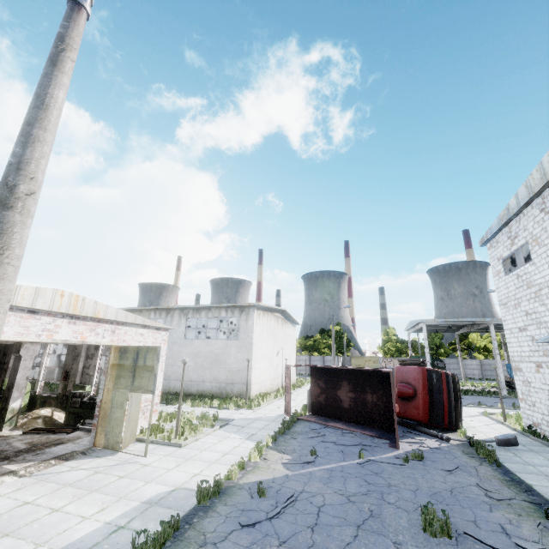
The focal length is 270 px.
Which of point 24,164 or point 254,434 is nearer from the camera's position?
point 24,164

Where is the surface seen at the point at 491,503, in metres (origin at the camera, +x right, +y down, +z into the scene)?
(5.87, 6.19, 7.43)

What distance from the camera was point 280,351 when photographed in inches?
1247

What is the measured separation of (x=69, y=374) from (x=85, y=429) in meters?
4.60

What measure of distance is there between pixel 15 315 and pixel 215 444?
28.7 feet

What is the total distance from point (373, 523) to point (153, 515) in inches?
204

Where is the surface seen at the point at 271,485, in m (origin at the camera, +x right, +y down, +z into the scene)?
(-0.09, 6.26, 8.12)

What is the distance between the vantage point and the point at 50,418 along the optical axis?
546 inches

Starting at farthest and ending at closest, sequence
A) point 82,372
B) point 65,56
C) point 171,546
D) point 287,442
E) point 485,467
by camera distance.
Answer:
point 82,372
point 287,442
point 485,467
point 171,546
point 65,56

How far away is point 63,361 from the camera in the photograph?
29.7m

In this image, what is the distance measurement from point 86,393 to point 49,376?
2195cm

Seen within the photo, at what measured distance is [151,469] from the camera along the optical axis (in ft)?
29.7

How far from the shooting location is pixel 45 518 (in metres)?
6.31

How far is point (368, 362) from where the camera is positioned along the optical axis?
58438mm

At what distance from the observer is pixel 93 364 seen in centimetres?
1595

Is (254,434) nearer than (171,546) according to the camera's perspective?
No

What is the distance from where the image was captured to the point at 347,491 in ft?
26.0

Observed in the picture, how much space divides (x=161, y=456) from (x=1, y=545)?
203 inches

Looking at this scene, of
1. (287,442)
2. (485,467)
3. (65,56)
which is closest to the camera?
(65,56)

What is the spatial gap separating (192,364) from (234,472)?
1765cm

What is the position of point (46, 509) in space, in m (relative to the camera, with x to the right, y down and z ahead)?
(-5.55, 5.71, 6.68)

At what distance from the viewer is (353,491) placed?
26.0 ft

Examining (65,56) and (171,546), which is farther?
(171,546)
